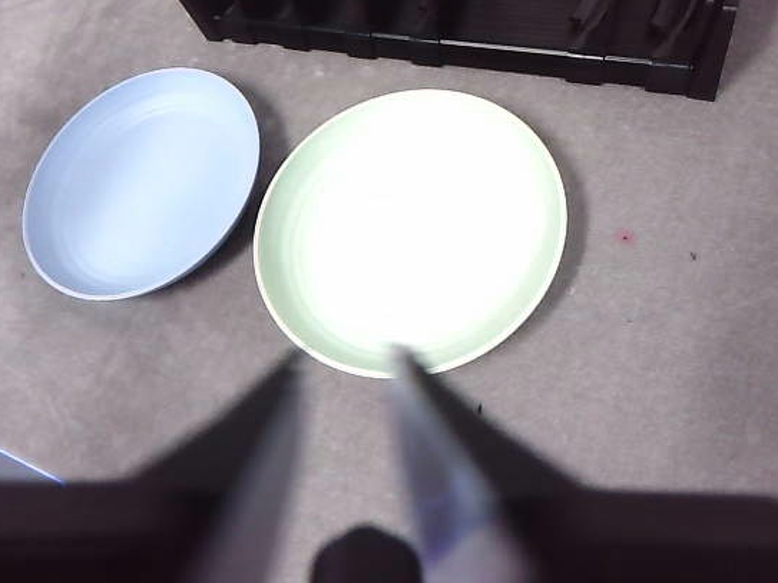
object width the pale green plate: 8.0 in.
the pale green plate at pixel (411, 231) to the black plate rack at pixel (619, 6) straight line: 8.3 in.
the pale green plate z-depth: 16.8 in.
